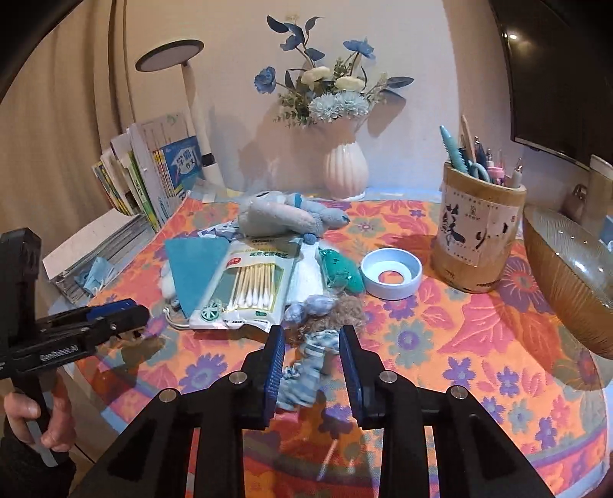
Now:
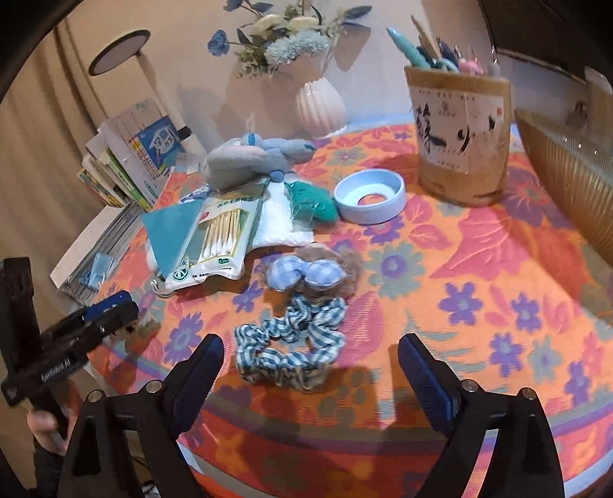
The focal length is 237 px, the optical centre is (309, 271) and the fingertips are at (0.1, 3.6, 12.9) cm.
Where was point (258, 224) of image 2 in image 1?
[290, 283]
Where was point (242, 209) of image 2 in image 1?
[276, 264]
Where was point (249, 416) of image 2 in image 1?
[280, 457]
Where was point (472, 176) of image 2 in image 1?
[479, 269]
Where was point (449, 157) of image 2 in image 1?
[464, 252]
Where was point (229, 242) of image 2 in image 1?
[266, 296]
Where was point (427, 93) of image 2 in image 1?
[460, 196]
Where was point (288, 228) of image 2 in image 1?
[319, 293]
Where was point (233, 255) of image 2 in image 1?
[271, 310]
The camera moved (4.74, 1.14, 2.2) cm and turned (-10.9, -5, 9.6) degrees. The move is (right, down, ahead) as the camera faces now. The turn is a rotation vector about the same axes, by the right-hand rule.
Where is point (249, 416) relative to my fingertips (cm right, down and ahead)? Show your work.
In image 1: (280, 457)
Lens distortion: too large to triangulate
Depth ≈ 12.3 cm
Right of the camera ≈ -3.7 cm
Down from the camera ≈ 9.0 cm
From the fingertips = (right, down, depth) − fingertips = (-3.7, 9.0, 12.3) − (0.1, 3.6, 12.9) = (-3.8, 5.4, -0.6) cm
Is that point where the fingertips would close? no
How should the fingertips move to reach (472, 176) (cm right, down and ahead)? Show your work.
In image 1: (479, 269)
Lens distortion: too large to triangulate
Depth ≈ 14.9 cm
Right of the camera ≈ 13.4 cm
Down from the camera ≈ -7.9 cm
From the fingertips = (right, down, depth) − fingertips = (13.4, -7.9, 14.9) − (0.1, 3.6, 12.9) = (13.3, -11.5, 2.0) cm
Is that point where the fingertips would close? no
